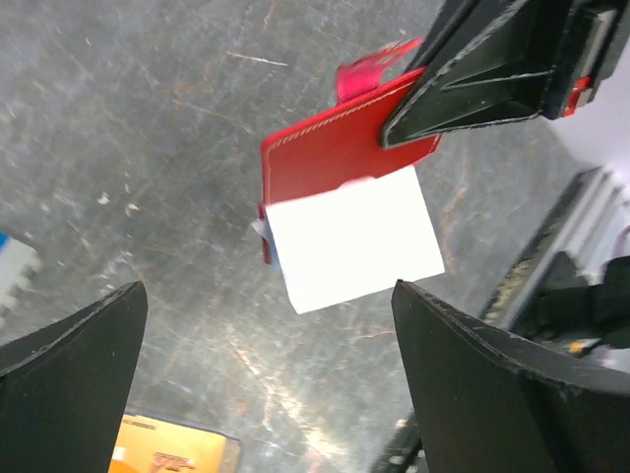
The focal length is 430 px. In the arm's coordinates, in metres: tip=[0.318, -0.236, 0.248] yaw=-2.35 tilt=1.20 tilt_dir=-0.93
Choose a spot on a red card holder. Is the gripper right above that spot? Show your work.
Red card holder: at (324, 153)
Where the gripper would land: (169, 336)
Offset right in the picture ≈ 0.039 m
Offset up in the picture ≈ 0.073 m
Picture right, in the arm's axes = (cos(yaw), sin(yaw)) = (cos(-2.35), sin(-2.35)) = (-0.703, -0.711)
Picture up, in the arm's axes = (-sin(yaw), cos(yaw)) = (0.711, -0.703)
Move = offset right × picture right + offset up × picture up = 0.039 × (-0.703, -0.711) + 0.073 × (0.711, -0.703) = (0.024, -0.079) m
New position = tip + move = (0.318, -0.236) + (0.024, -0.079) = (0.342, -0.315) m
Distance to move = √(0.024² + (-0.079)²) = 0.083 m
Lined up (within 0.02 m)? 0.083 ≥ 0.02, so no
